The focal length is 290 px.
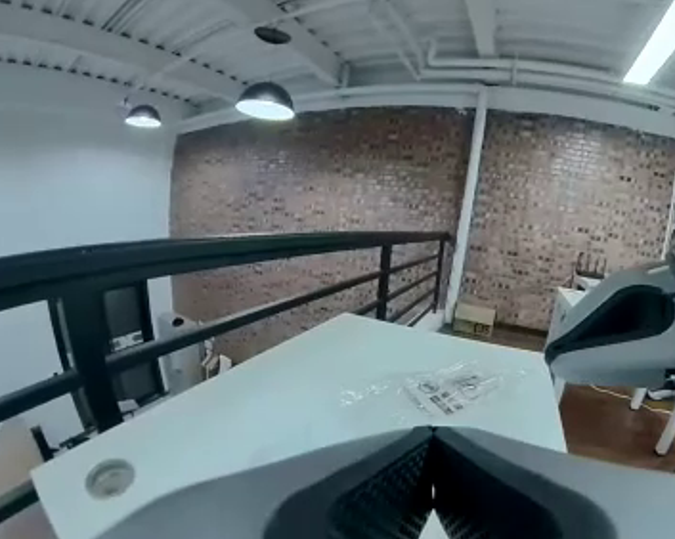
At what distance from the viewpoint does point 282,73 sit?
3.887 m

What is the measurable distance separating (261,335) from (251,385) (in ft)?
14.319

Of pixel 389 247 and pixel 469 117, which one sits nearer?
pixel 389 247

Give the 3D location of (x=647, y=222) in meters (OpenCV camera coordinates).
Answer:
(2.964, -0.545, 1.790)

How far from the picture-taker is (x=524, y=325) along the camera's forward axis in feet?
8.509

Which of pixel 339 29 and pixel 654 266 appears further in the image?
pixel 339 29

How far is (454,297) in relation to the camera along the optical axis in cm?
288.1

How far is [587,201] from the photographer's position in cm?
212.8

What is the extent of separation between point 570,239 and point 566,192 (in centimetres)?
49.9

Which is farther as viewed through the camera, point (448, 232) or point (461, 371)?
point (448, 232)

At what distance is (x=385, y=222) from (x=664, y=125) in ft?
10.769

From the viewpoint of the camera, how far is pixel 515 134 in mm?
2463

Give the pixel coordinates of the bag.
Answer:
(436, 388)

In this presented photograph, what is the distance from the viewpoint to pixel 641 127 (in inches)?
66.29

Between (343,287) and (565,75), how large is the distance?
2.790 meters

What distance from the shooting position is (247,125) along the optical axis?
14.679 ft

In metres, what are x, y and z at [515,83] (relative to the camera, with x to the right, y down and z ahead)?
(1.647, -1.960, 2.292)

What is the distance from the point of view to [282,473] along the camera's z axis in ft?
0.242
